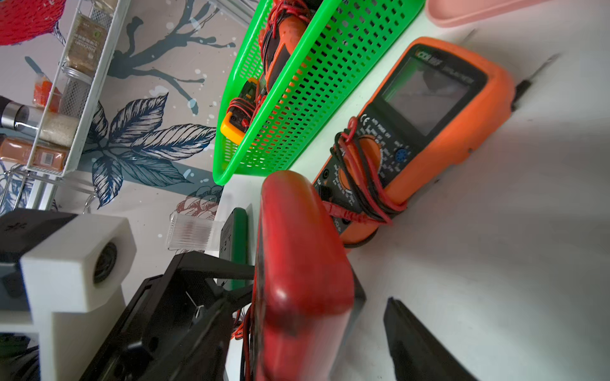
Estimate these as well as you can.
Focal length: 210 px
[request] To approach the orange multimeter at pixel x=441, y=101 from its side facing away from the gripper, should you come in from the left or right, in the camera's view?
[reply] right
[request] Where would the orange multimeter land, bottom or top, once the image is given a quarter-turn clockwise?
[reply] bottom
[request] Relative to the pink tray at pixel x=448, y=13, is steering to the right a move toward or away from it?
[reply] toward
